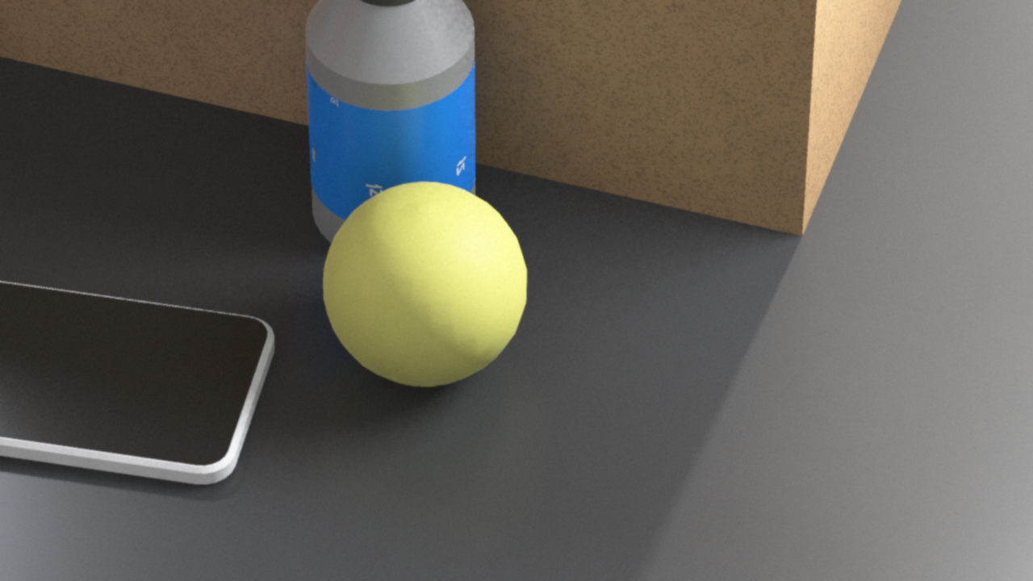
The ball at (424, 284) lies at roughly 1.44 meters from the camera.
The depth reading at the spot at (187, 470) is 1.44 meters.
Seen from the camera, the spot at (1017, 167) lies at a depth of 1.56 meters.
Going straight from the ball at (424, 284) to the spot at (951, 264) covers 0.20 meters.
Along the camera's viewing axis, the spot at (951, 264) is 1.53 meters out.
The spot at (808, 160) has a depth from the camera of 1.51 meters.
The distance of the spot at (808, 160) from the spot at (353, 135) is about 0.15 meters.
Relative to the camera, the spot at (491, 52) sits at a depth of 1.52 meters.
